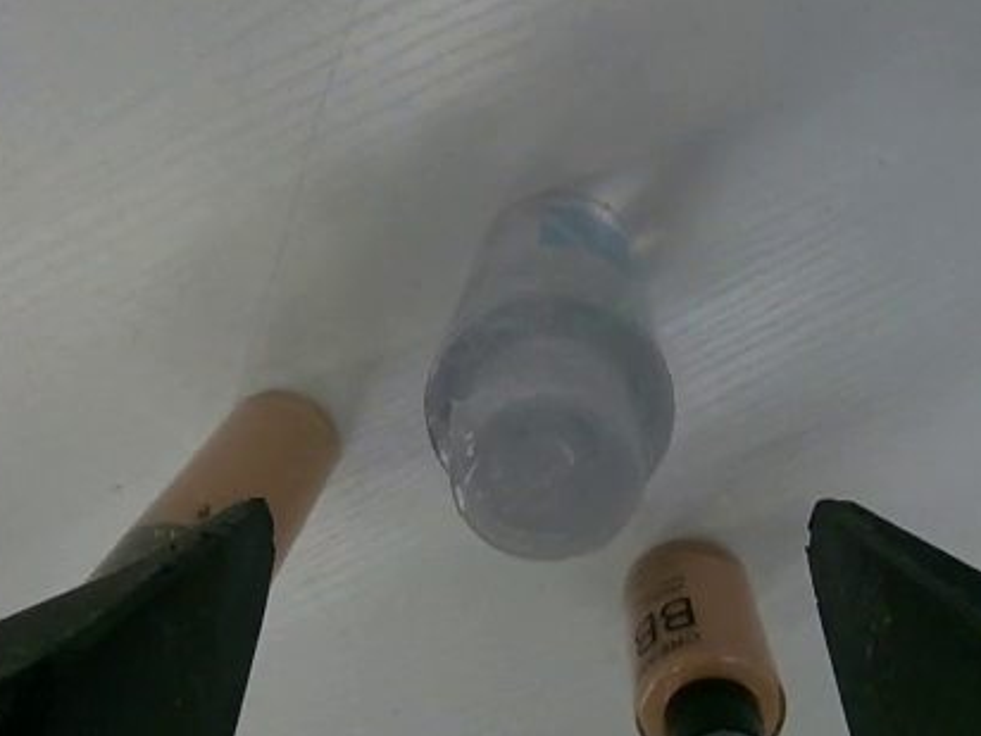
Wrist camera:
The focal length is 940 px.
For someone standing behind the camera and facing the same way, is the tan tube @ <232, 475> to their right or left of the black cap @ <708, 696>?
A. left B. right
A
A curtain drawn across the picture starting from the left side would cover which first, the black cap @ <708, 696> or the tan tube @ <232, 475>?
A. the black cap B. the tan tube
B
